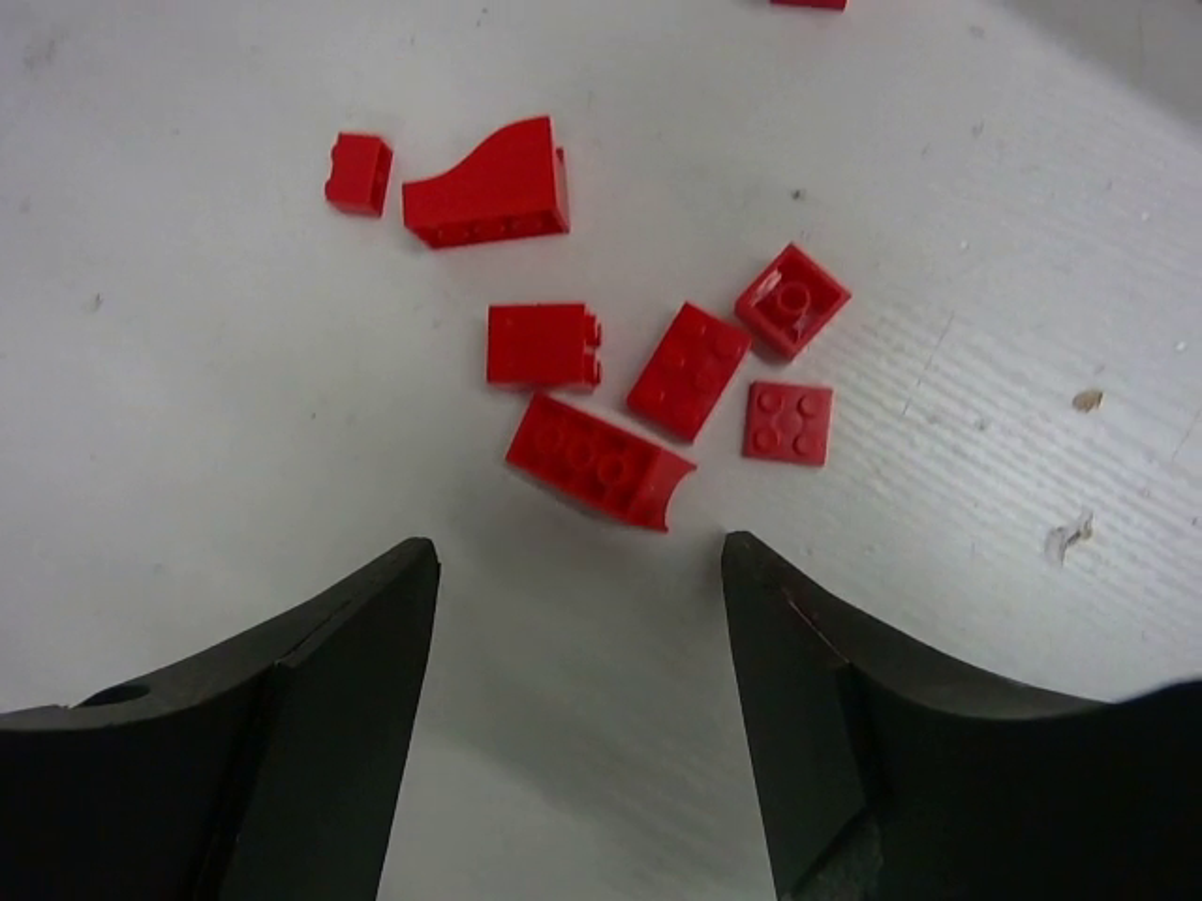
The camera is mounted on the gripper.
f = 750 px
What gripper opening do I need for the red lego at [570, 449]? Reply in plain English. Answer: To grasp the red lego at [570, 449], the gripper must open about 1.6 cm.
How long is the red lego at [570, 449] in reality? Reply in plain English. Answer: A ruler laid along the red lego at [570, 449] would read about 3.4 cm.
